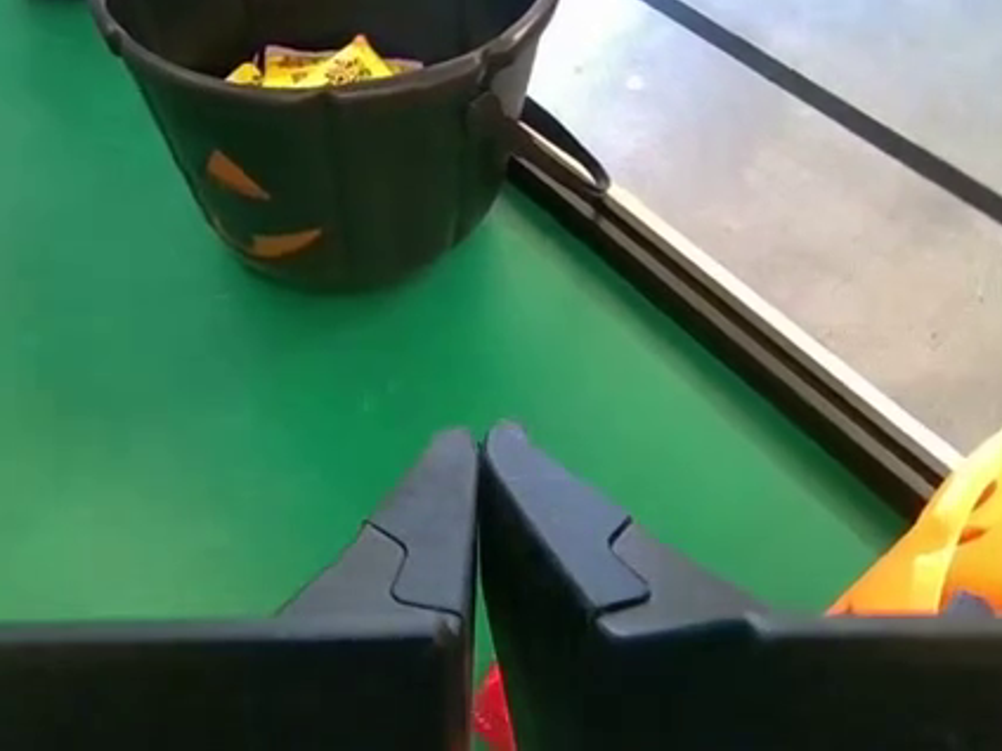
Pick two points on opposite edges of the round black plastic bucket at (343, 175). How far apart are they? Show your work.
Physical size ≈ 13.9 cm
Edge pixels: (155, 114), (538, 38)
Size in pixels = √((538 - 155)² + (114 - 38)²) = 390 px
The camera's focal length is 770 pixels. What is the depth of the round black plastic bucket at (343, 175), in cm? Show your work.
Depth = focal length × physical size / size in pixels = 770 × 13.9 / 390 = 27.4 cm
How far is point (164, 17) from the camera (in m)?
0.334
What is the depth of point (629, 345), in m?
0.348
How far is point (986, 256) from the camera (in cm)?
144.4
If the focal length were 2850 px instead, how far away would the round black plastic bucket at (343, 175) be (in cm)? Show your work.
Depth = focal length × physical size / size in pixels = 2850 × 13.9 / 390 = 101.6 cm
